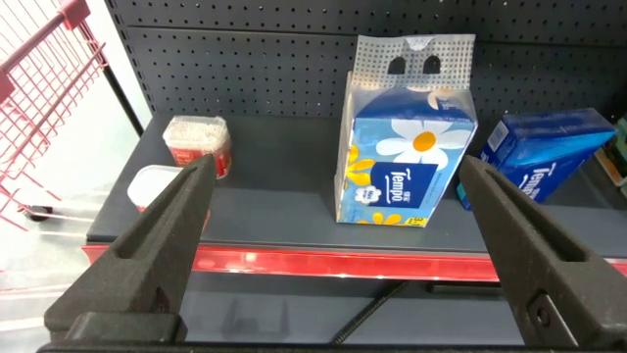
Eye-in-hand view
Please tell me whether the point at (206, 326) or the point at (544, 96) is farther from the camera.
point at (206, 326)
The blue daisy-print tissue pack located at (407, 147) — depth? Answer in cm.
35.2
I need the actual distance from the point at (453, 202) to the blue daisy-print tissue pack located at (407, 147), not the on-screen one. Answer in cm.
20.3
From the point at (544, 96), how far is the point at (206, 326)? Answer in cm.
86.9
